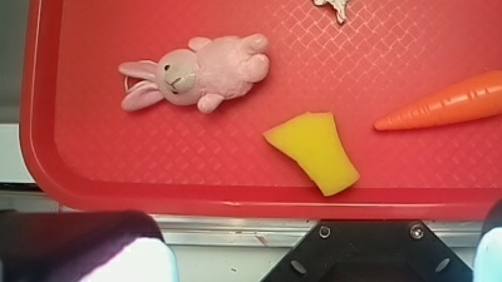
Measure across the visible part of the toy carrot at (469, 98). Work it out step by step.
Actual size ≈ 2.6 cm
Endpoints: (463, 82), (477, 119)
Size in pixels = √((477 − 463)² + (119 − 82)²) = 40 px
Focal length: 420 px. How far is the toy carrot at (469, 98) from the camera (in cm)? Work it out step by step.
Depth = focal length × actual size ÷ size in pixels = 420 × 2.6 ÷ 40 = 27.3 cm
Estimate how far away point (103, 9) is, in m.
0.297
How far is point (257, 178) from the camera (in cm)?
28.2
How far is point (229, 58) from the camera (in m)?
0.263
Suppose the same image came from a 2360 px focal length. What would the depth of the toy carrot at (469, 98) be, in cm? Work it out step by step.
Depth = focal length × actual size ÷ size in pixels = 2360 × 2.6 ÷ 40 = 153.4 cm
